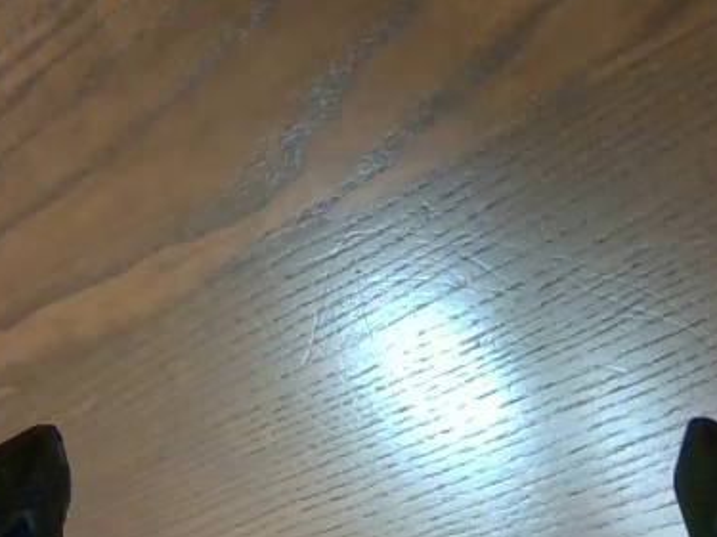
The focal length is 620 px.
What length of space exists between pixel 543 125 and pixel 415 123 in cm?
3.4

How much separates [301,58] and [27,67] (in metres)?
0.079

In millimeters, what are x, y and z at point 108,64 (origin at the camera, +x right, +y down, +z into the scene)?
(-69, -57, 170)

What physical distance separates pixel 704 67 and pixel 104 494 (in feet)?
0.807

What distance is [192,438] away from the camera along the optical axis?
0.223m

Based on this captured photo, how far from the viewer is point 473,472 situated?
0.212 m

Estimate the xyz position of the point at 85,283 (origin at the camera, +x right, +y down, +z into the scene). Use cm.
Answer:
(-8.9, 0.5, 20.2)

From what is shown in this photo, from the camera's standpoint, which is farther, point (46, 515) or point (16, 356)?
point (16, 356)

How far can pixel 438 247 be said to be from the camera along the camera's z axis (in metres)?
0.179

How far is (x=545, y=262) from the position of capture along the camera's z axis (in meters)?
0.176

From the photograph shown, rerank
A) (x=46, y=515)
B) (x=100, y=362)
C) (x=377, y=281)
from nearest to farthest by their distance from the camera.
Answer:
(x=46, y=515) < (x=377, y=281) < (x=100, y=362)

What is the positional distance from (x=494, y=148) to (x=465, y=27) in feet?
0.105

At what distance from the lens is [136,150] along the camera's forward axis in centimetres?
18.0

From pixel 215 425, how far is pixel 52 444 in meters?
0.129

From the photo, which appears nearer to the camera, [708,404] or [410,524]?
[708,404]

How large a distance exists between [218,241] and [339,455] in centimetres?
8.6

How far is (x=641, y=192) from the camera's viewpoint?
164 millimetres

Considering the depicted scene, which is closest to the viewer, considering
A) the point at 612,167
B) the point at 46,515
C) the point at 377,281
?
the point at 46,515

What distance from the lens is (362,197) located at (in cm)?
17.6

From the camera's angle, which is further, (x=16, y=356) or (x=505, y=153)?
(x=16, y=356)

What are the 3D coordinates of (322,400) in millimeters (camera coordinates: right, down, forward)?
(-12, 44, 208)

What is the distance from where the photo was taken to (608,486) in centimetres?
20.6

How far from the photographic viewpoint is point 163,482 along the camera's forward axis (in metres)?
0.235
